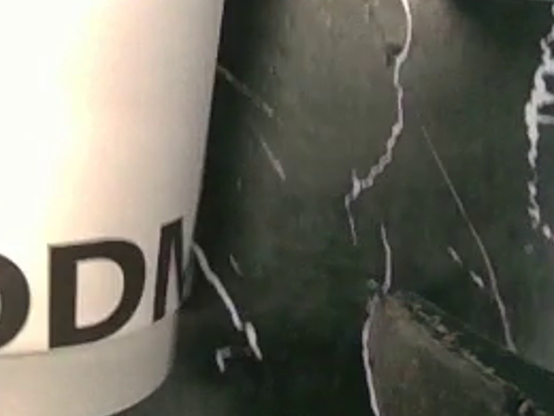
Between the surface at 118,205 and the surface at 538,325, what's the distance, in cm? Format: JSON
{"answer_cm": 8.9}
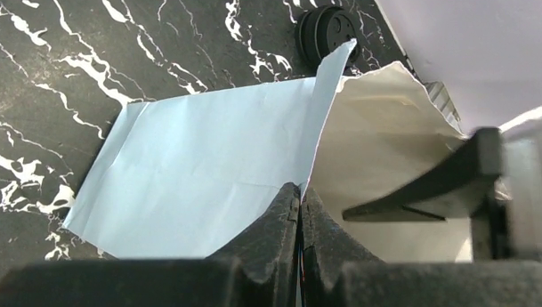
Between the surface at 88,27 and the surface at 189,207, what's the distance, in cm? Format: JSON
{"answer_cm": 24.1}
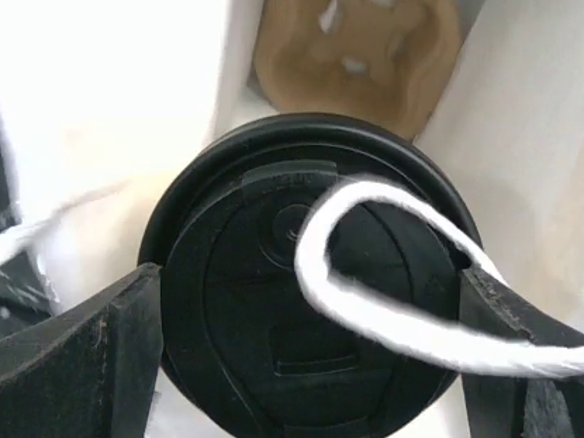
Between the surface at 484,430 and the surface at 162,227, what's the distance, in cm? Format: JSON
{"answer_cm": 8.6}
